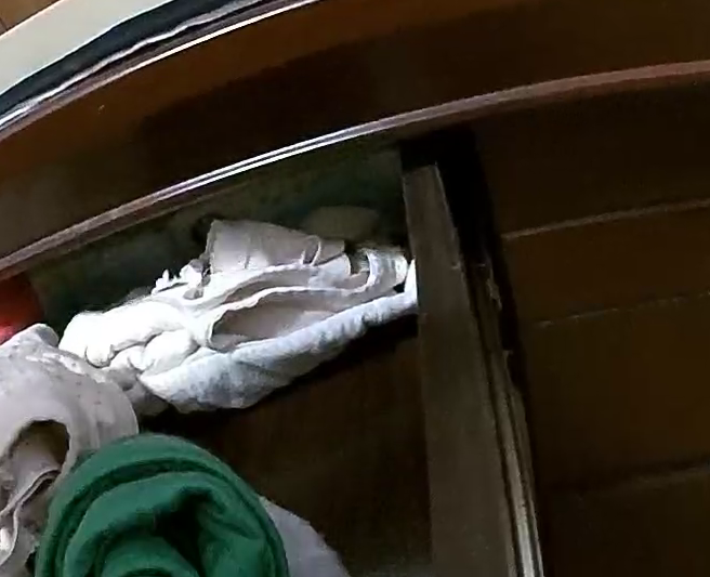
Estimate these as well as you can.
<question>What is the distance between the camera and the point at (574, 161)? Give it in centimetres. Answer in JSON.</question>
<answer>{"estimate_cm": 26.1}</answer>
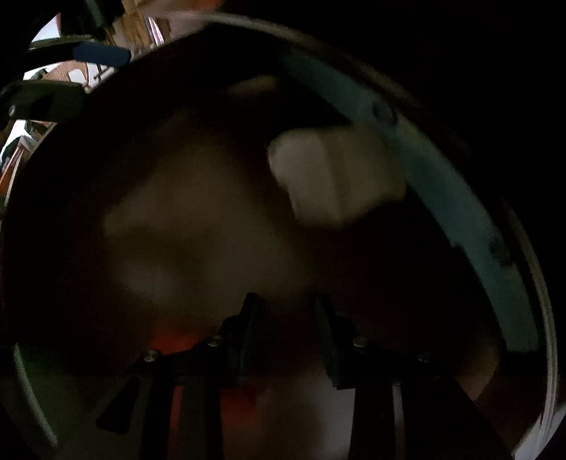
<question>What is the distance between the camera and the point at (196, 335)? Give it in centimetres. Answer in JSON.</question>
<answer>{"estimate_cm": 10.6}</answer>
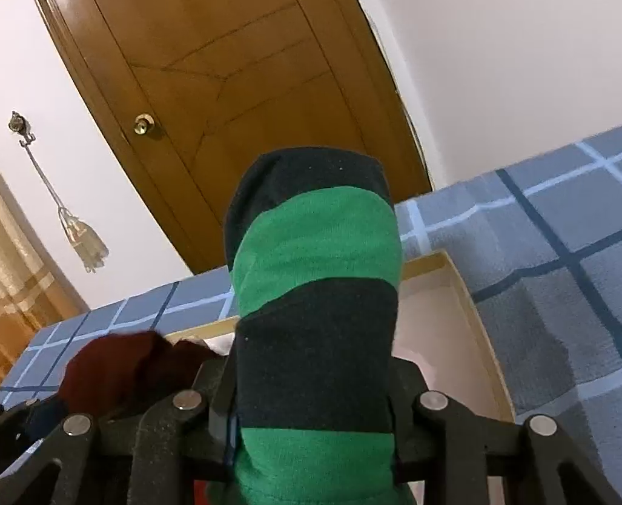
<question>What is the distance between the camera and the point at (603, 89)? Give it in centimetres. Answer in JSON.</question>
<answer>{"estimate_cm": 43.1}</answer>
